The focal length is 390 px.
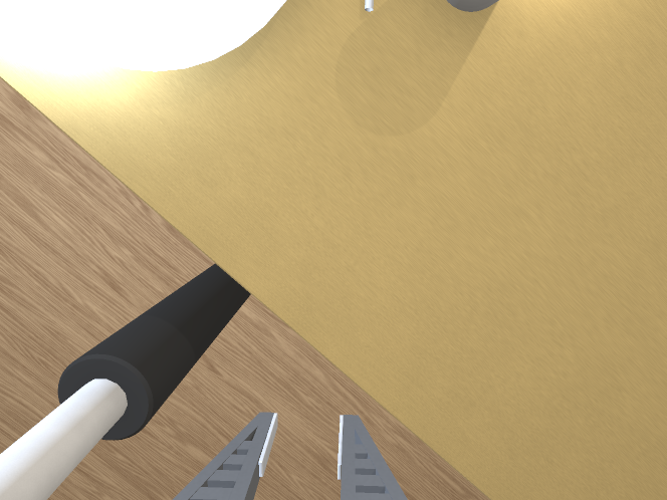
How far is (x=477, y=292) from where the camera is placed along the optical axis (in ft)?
1.148

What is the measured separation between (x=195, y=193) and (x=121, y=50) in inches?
4.64

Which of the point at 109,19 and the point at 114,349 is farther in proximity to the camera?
the point at 114,349

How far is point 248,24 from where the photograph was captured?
11.61 inches

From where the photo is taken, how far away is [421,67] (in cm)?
31.5

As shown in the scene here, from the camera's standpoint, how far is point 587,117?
1.038 feet

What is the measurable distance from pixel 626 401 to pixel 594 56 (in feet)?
1.019

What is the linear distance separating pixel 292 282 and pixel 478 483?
27.8 cm

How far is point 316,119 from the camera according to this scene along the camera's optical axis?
0.327 meters

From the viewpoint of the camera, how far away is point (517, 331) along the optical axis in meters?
0.356

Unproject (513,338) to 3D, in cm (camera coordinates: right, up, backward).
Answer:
(16.7, -8.2, -35.7)

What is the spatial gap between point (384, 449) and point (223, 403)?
0.504m

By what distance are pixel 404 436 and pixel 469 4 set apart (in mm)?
1156

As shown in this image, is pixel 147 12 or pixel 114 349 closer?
pixel 147 12

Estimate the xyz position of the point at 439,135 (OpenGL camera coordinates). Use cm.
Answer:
(8.8, 9.5, -32.4)

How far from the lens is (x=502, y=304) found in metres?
0.351

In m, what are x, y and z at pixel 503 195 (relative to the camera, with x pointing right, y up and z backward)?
(0.146, 0.047, -0.332)

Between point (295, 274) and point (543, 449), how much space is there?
298 mm

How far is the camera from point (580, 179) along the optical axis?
1.070 ft

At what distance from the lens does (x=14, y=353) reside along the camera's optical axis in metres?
1.168
